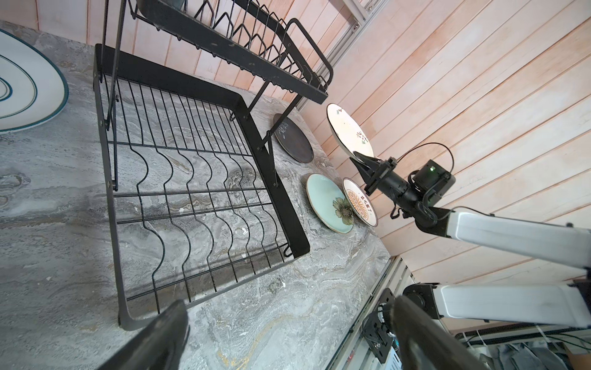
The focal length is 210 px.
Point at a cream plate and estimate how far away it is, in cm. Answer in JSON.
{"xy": [364, 210], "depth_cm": 77.7}
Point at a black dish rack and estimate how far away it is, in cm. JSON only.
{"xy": [204, 222], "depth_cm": 36.3}
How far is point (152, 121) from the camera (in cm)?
40.6
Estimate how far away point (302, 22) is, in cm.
65.6
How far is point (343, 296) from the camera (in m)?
0.486
